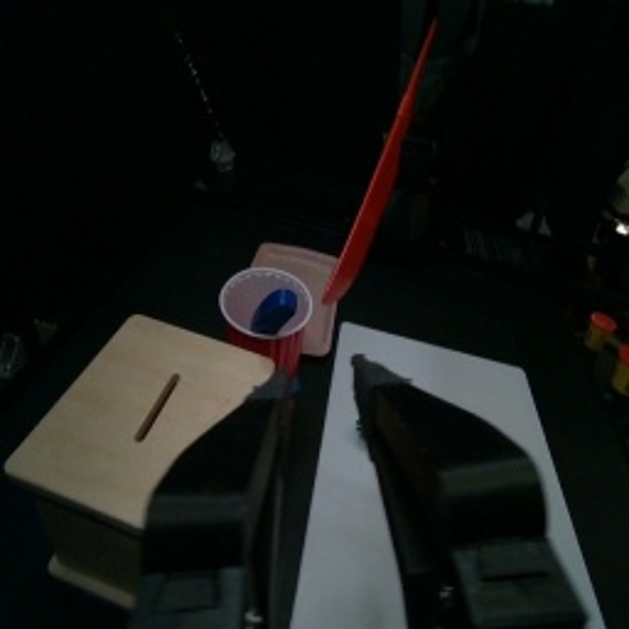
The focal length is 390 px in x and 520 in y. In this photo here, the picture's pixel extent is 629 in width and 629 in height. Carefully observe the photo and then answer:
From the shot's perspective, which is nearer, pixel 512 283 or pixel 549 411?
pixel 549 411

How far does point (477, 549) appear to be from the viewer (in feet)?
0.232

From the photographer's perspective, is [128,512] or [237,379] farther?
[237,379]

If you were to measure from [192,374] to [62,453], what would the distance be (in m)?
0.105

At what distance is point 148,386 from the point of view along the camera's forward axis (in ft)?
1.072

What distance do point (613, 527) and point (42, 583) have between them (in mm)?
599

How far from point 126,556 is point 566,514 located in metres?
0.465

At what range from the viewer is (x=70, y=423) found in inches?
11.59

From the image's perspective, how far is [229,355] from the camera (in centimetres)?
36.3

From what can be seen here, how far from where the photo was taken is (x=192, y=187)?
2.873 ft

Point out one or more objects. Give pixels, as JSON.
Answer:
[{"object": "knife", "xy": [379, 175]}, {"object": "red cup", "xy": [271, 303]}]

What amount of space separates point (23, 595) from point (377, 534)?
0.321m

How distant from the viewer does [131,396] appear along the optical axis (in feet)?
1.046

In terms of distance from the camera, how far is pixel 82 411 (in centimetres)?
30.4

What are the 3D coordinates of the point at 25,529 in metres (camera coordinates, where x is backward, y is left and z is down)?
(-0.363, 0.276, 0.152)

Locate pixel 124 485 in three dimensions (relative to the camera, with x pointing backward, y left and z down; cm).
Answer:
(-27.1, 13.6, 8.9)

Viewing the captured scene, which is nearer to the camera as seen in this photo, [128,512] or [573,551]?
[128,512]

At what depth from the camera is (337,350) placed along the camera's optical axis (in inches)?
23.13
